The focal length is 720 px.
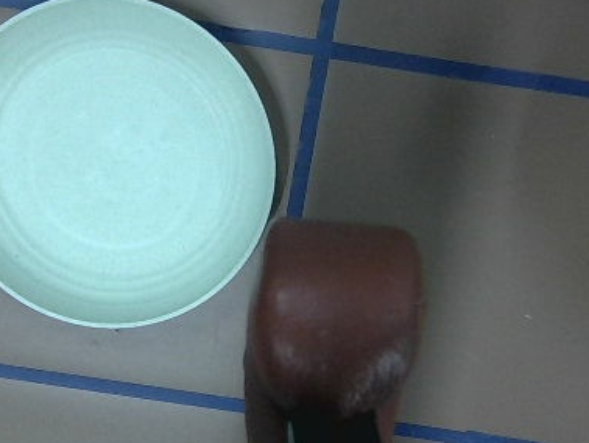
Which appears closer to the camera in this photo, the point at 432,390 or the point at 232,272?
the point at 232,272

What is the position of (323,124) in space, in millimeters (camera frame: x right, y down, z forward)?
(18, -60, 445)

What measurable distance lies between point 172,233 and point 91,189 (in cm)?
5.8

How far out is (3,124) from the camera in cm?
43.7

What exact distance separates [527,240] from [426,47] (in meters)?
0.139

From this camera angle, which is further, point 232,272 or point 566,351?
point 566,351

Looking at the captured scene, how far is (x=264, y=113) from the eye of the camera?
41.6cm

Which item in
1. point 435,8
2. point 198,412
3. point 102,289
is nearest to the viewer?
point 435,8

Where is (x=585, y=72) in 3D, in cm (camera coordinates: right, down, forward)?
(17.7, -9.1, 43.9)

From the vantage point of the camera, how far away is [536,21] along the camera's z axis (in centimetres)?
43.1

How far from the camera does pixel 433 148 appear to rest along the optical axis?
1.474 feet

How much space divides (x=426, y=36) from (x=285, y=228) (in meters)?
0.303

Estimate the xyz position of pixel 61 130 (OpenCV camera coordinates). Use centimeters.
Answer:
(-14.4, -5.6, 44.1)

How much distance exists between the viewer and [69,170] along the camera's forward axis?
0.447m

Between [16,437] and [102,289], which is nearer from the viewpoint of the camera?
[102,289]

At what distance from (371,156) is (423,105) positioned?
44mm

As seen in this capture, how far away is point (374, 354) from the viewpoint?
0.151m

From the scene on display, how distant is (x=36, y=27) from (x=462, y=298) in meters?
0.312

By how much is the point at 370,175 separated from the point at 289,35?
100 millimetres

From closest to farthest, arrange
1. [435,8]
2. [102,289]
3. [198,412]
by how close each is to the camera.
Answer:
[435,8] < [102,289] < [198,412]

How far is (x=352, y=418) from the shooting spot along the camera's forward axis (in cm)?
15.4

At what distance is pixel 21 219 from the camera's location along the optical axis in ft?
1.482

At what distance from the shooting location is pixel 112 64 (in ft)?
1.413
